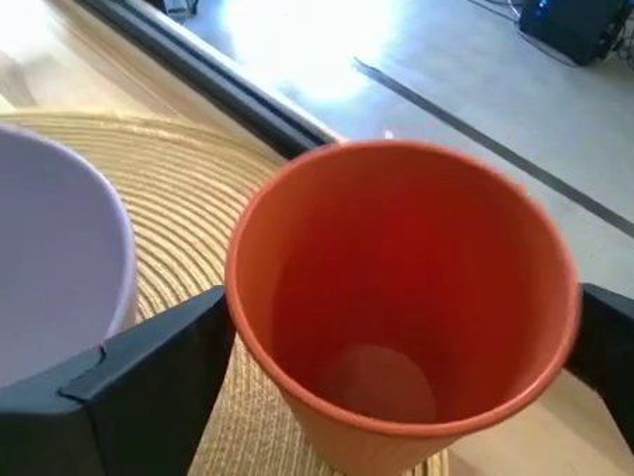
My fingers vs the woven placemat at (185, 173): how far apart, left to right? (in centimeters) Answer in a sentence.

Relative to the jaws, the side-to-side position of the woven placemat at (185, 173) is 11.5 cm left.

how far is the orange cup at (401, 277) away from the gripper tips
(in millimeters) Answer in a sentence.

Measured at the fingertips, my distance to the orange cup at (401, 277) is 40 mm.

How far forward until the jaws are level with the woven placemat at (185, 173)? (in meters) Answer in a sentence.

Along where the gripper points, the separation between its tips and the woven placemat at (185, 173) is 0.159 m.

